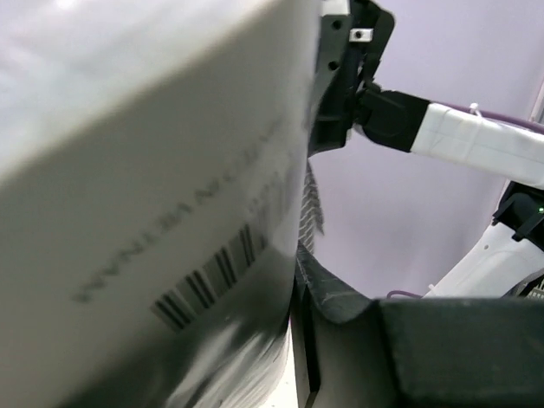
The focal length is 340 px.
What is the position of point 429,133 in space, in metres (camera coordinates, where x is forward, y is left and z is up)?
(0.358, -0.165, 0.073)

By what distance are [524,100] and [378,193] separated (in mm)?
328

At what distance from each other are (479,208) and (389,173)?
211 mm

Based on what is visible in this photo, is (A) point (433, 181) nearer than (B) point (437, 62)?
No

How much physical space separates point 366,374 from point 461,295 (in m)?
0.46

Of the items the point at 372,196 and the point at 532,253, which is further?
the point at 372,196

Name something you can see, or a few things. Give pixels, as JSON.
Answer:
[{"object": "white package", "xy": [144, 197]}]

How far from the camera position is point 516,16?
0.61 m

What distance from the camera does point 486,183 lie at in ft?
2.29

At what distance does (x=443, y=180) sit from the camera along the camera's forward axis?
70.0cm

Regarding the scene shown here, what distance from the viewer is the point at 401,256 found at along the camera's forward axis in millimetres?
775

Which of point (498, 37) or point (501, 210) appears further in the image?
point (498, 37)

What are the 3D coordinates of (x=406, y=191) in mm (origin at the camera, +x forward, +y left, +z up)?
(712, -281, 27)

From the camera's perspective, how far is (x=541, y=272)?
408 mm

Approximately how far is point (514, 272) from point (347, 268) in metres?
0.40

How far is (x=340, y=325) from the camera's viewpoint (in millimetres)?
64

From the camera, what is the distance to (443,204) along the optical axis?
720mm

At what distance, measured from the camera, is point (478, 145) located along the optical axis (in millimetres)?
367
